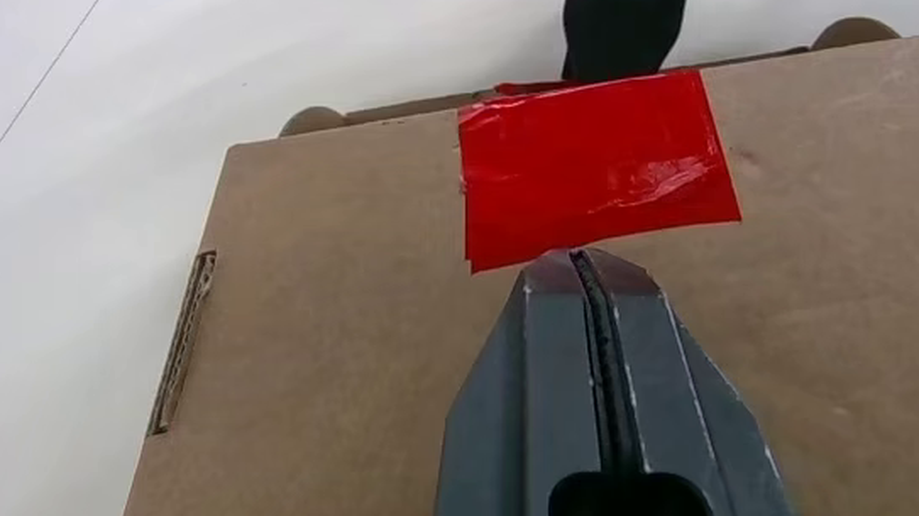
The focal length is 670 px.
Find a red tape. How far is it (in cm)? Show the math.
Position in the image: (569, 168)
Endpoints: (466, 188), (719, 138)
Size in pixels = sqrt((719 - 466)^2 + (188 - 138)^2) = 258 px
True size: about 4.7 cm
Depth = focal length * true size / size in pixels = 670 * 4.7 / 258 = 12.2 cm
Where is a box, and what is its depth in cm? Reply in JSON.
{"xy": [882, 305], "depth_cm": 10.0}
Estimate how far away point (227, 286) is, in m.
0.124
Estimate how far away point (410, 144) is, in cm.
13.5
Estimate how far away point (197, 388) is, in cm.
11.1
